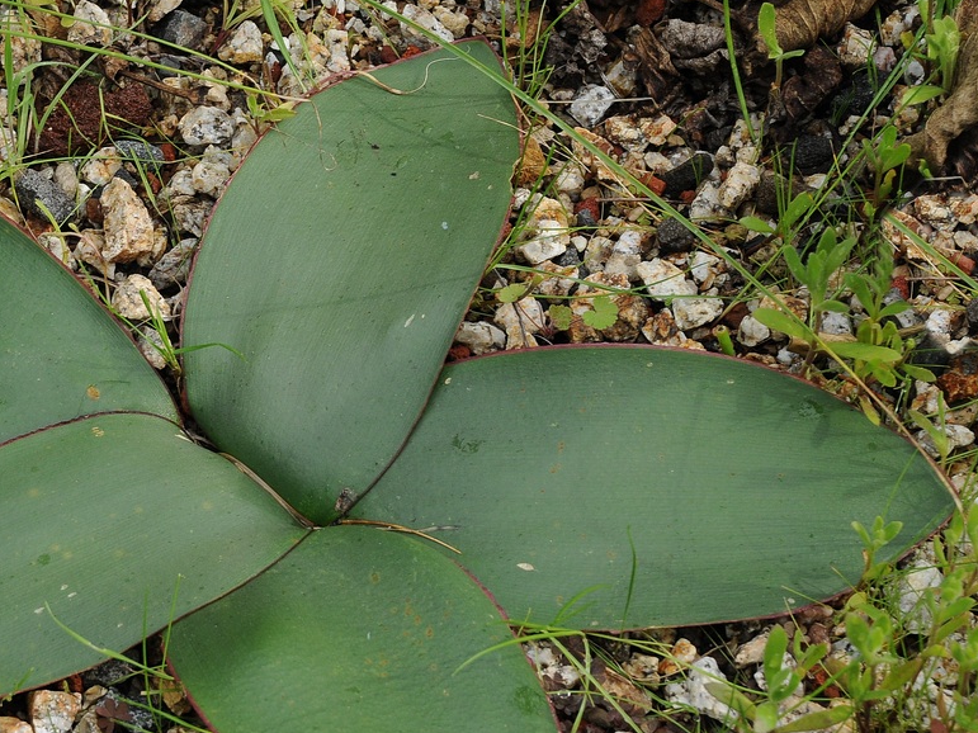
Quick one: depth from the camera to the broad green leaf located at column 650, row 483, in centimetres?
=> 52.5cm from the camera.
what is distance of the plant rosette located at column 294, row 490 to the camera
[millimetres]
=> The depth is 536mm.
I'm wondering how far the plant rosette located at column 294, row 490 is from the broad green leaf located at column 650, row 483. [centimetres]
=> I'd say 10.9cm.
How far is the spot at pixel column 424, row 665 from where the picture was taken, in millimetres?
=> The spot at pixel column 424, row 665 sits about 501mm away.
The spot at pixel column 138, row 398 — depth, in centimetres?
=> The spot at pixel column 138, row 398 sits about 54.7cm away.
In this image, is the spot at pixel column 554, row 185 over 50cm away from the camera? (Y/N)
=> Y
